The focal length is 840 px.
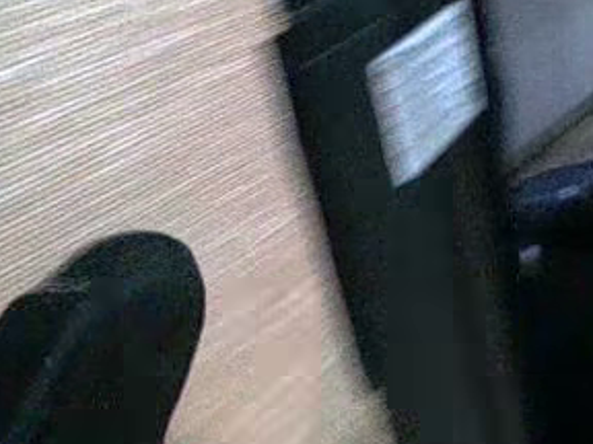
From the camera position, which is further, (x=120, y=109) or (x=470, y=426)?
(x=470, y=426)

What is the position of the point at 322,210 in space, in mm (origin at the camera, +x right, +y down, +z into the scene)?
(8, -3, 233)

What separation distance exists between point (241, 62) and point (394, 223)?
0.092 meters

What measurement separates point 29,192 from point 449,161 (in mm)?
167

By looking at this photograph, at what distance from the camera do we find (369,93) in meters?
0.242

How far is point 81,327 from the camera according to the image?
0.075 meters

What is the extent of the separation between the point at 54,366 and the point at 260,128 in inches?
5.34

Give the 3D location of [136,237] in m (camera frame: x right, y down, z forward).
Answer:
(-0.017, 0.002, 0.094)

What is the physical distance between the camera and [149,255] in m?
0.091

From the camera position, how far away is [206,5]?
0.183m

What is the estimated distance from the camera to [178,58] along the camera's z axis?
0.179 m

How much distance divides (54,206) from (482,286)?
8.23 inches

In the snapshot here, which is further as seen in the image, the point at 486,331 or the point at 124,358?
the point at 486,331

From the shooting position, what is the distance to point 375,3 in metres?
0.242

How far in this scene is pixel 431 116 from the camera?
0.271 metres

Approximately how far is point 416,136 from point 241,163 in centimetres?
8.7

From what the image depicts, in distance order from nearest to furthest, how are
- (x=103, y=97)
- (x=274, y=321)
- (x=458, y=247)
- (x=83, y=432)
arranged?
(x=83, y=432) < (x=103, y=97) < (x=274, y=321) < (x=458, y=247)

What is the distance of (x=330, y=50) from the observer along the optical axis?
22.5 cm

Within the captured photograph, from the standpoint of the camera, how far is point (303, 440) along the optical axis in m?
0.228

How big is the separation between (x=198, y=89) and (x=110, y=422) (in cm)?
11.4

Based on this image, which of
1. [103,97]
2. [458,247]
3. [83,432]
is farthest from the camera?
[458,247]

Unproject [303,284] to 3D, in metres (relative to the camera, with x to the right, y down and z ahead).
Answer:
(0.003, 0.016, 0.220)

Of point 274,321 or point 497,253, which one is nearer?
point 274,321
